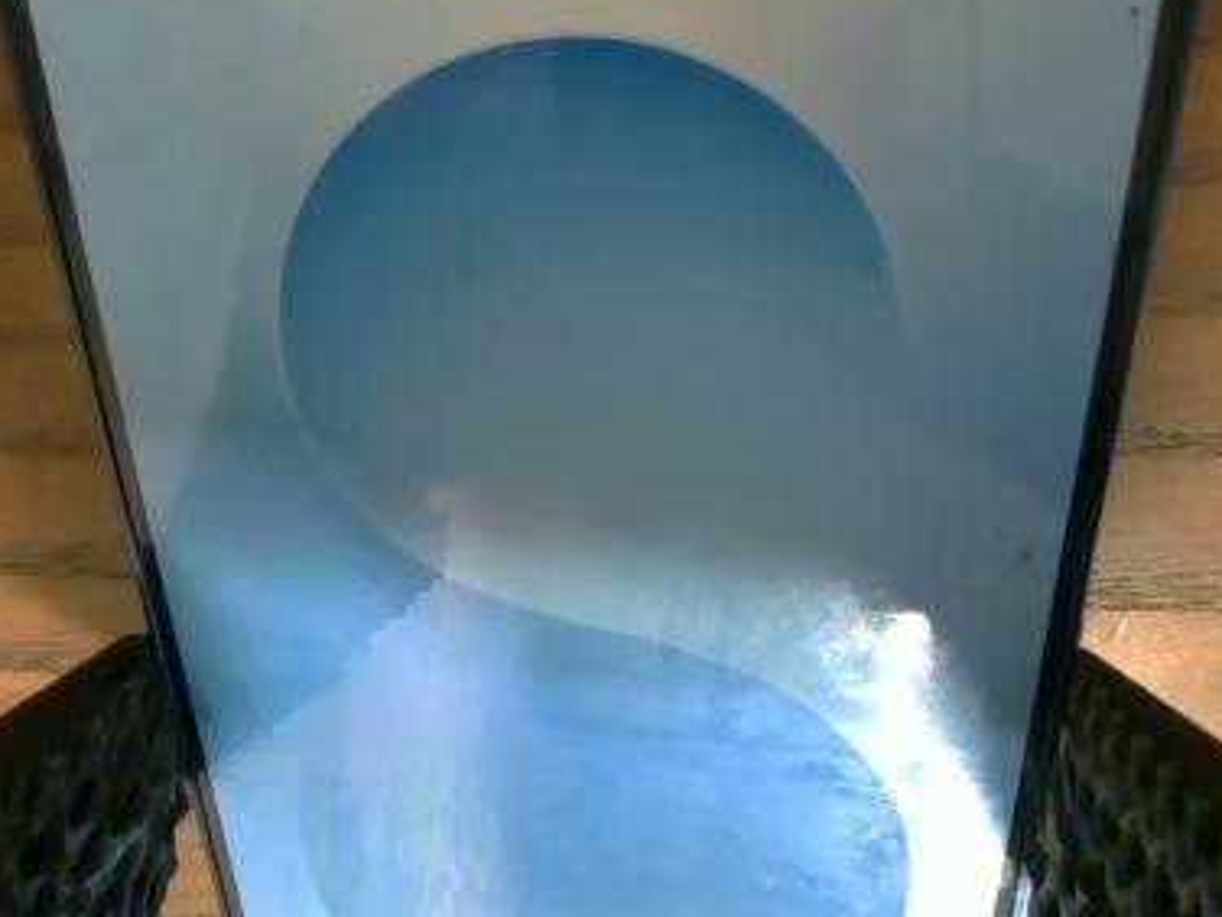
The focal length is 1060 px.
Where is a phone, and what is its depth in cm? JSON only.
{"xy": [599, 73], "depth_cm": 7.2}
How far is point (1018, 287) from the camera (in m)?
0.08
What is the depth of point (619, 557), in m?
0.09
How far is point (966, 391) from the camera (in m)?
0.08
